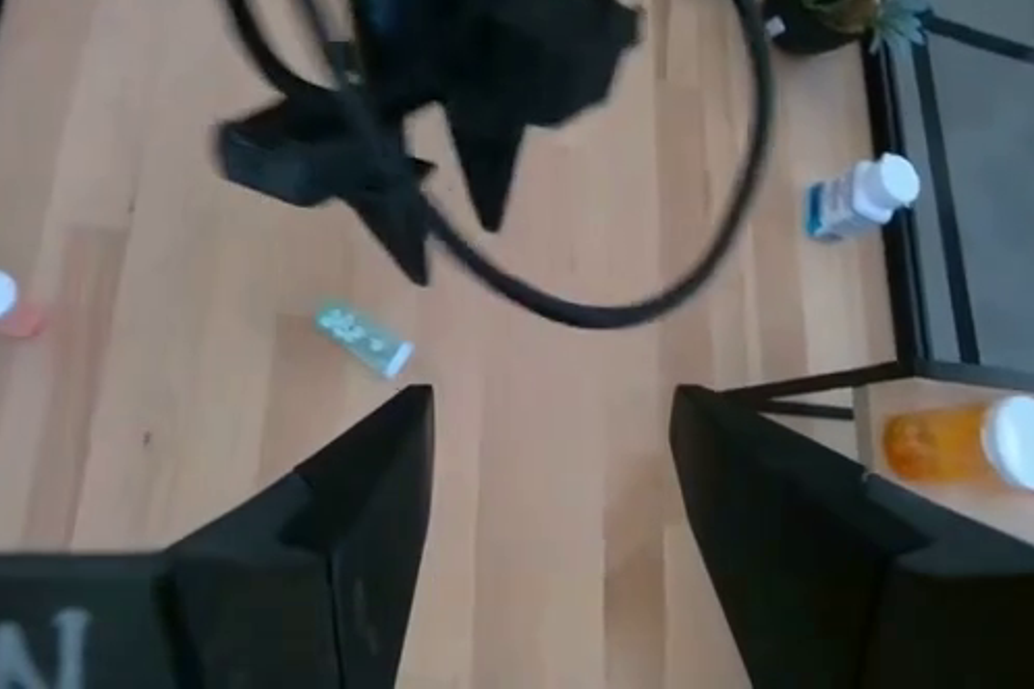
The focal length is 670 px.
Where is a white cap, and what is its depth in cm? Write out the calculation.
Pixel: (1024, 436)
Edge pixels: (1025, 397), (1025, 488)
Span in the image = 488 − 397 = 91 px
Actual span ≈ 4.4 cm
Distance = focal length × actual span / span in the image = 670 × 4.4 / 91 = 32.4 cm
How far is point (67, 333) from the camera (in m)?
0.394
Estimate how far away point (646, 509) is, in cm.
48.3
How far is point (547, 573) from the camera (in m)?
0.449
